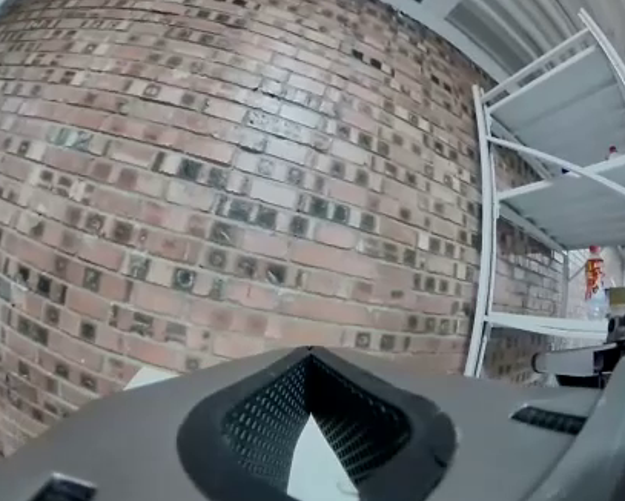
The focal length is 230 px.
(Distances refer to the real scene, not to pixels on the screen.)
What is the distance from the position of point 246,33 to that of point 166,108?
0.375 metres

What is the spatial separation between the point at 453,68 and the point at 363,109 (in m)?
0.718

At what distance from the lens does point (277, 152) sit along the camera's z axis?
0.553 metres

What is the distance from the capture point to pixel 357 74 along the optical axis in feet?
2.120

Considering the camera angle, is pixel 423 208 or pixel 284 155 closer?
pixel 284 155

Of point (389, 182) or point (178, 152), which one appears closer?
point (178, 152)

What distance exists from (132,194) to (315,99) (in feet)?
1.814

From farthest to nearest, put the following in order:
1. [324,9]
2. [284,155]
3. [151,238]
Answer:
[324,9] > [284,155] > [151,238]

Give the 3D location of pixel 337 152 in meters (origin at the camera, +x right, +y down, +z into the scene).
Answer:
(0.069, -0.270, 0.604)

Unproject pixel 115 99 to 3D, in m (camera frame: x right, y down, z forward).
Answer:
(-0.527, -0.388, 0.425)

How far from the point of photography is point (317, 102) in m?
0.595

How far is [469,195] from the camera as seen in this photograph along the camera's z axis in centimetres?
75.9

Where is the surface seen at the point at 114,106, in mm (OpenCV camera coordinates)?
(-524, -362, 425)

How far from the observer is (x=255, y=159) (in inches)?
21.08

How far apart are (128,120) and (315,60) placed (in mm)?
586

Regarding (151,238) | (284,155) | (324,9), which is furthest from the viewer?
(324,9)

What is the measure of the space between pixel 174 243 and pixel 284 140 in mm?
372

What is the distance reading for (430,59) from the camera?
779 mm

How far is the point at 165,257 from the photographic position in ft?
1.524

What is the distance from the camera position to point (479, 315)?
0.671 metres

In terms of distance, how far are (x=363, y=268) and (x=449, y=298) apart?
1.127 feet

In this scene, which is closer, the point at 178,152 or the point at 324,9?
the point at 178,152

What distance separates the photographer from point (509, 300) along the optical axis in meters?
0.815
